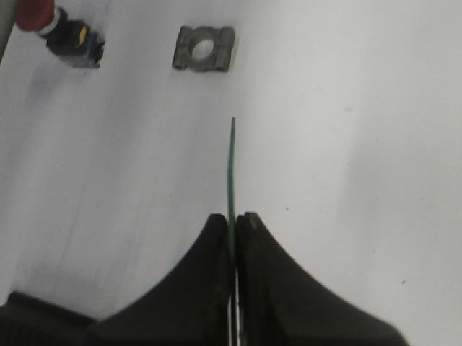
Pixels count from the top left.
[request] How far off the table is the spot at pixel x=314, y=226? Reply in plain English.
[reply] The spot at pixel x=314, y=226 is 0.0 cm above the table.
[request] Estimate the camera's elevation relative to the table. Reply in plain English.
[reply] The camera is 27.7 cm above the table.
